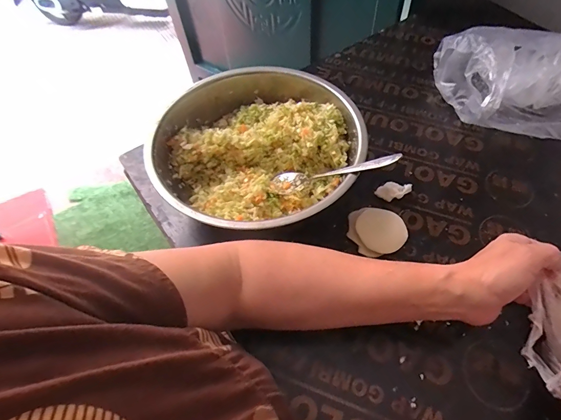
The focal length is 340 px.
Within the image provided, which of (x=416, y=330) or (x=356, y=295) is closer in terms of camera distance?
(x=356, y=295)

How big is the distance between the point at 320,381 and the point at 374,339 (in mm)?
70

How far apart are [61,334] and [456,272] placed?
11.21 inches

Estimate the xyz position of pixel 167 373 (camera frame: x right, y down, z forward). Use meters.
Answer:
(-0.062, 0.091, 0.198)

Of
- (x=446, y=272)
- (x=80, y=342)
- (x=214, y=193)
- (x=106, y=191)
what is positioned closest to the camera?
(x=80, y=342)

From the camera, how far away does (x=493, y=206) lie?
1.398 feet

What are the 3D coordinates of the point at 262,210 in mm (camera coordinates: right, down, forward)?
(-19, 0, 408)

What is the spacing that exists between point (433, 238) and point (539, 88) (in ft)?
0.989

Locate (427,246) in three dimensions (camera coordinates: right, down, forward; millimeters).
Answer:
(178, 44, 404)

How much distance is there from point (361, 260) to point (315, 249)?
0.148ft

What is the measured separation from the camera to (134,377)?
7.16 inches

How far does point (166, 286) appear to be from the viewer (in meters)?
0.243

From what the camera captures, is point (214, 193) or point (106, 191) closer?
point (214, 193)

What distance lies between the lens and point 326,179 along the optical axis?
446mm

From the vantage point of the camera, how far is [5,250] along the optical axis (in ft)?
0.636

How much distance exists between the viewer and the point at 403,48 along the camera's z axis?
2.022 feet

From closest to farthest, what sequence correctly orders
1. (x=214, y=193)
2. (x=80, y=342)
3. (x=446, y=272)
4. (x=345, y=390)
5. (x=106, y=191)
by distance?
(x=80, y=342) → (x=446, y=272) → (x=345, y=390) → (x=214, y=193) → (x=106, y=191)

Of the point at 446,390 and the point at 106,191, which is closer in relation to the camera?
the point at 446,390

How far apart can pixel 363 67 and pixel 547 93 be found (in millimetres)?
287

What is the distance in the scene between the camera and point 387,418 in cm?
31.3

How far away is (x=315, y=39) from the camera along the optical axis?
2.645ft

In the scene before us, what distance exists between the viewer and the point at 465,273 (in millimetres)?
289
